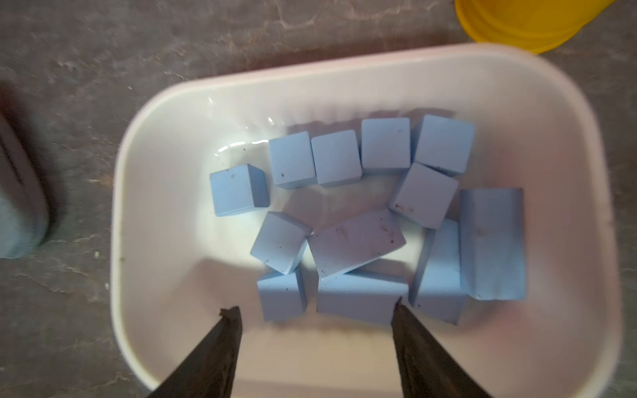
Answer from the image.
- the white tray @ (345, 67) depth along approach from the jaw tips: 7 centimetres
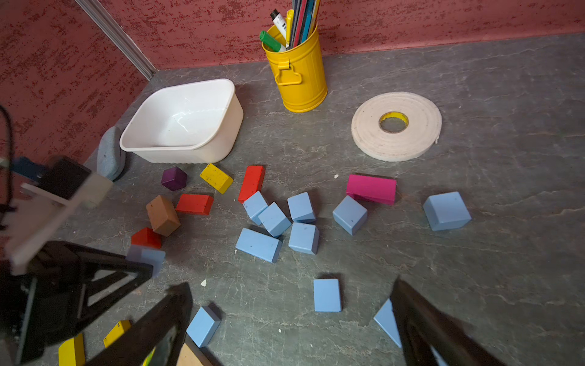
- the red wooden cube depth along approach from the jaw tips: 19 centimetres
